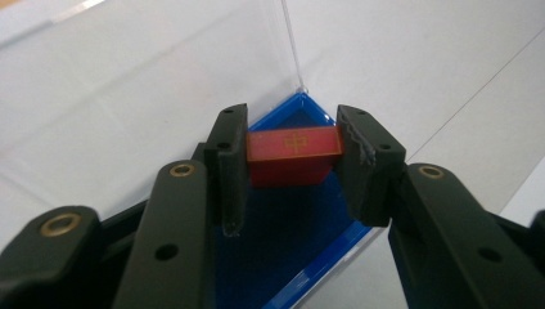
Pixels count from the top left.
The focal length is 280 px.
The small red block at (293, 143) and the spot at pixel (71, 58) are 20 cm apart.
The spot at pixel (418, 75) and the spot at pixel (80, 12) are 27 cm apart.
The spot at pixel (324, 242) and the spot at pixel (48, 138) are 18 cm apart.
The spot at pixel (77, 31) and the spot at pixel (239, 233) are 21 cm apart.
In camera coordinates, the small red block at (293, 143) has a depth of 10 cm.
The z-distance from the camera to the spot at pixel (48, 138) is 18 cm.
